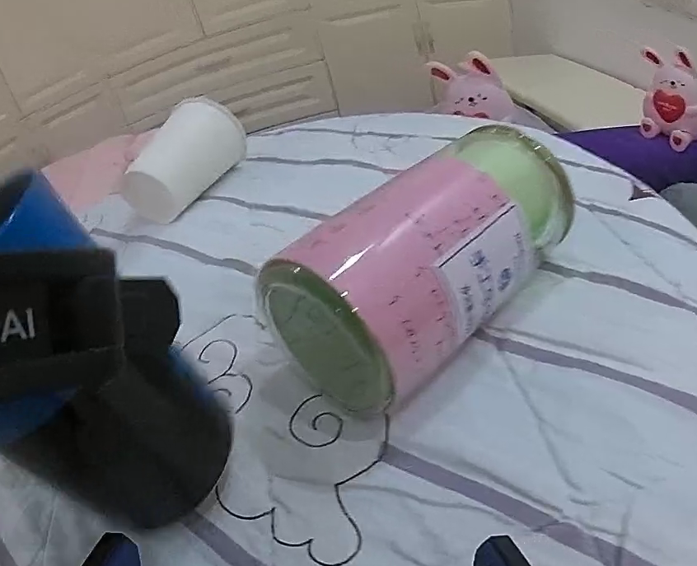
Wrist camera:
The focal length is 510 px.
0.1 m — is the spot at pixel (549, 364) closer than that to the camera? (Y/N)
N
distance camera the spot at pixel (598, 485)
Its depth is about 13.7 cm.
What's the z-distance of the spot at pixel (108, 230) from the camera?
Estimated at 38.3 cm.
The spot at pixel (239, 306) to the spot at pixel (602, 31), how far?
Just about 157.2 cm.
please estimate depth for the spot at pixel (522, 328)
It's about 20.0 cm away.
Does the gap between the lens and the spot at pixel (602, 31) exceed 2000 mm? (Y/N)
N
